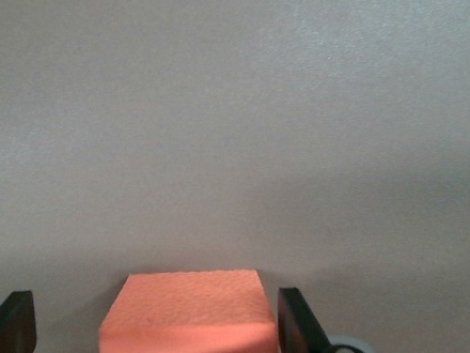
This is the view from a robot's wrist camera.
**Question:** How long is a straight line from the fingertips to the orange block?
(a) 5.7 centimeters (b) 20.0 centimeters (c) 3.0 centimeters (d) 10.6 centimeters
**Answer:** c

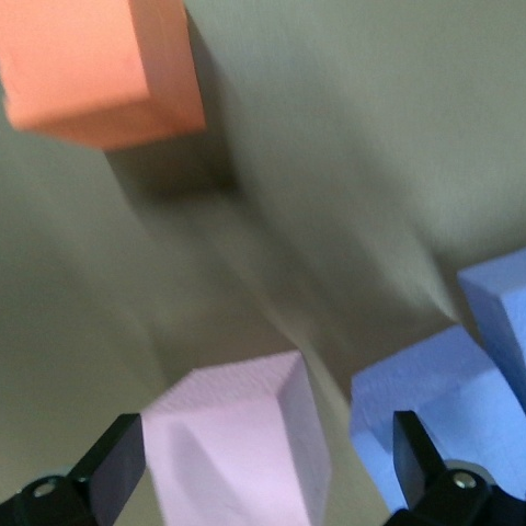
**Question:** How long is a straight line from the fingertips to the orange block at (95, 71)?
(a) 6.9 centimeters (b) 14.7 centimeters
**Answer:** b

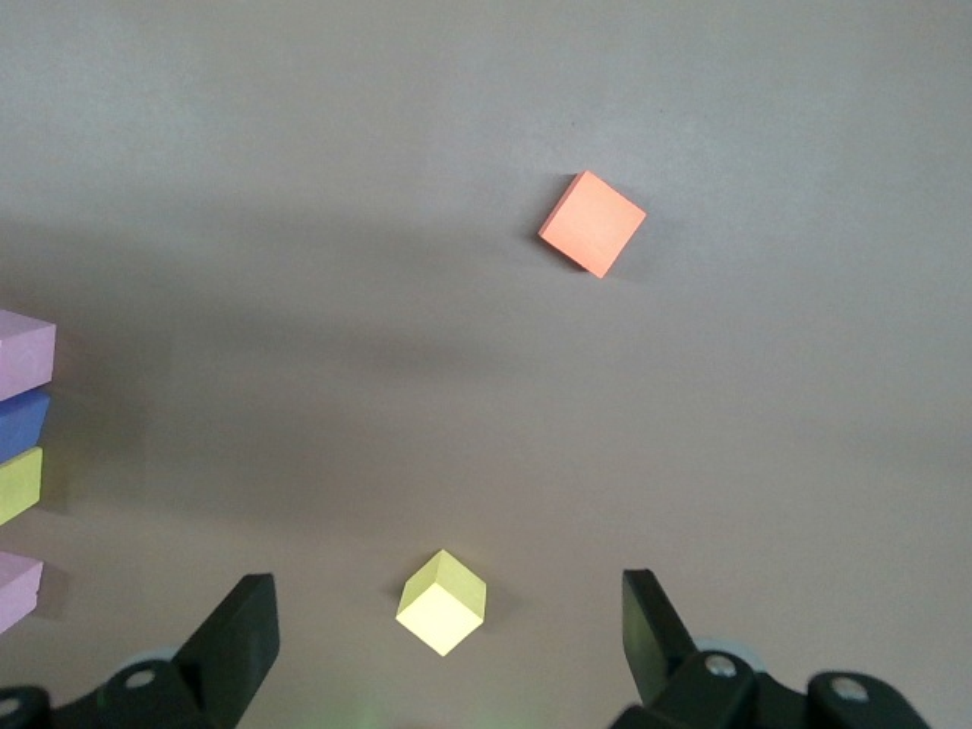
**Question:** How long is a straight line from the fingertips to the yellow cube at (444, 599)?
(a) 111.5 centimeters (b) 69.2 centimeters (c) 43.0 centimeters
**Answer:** c

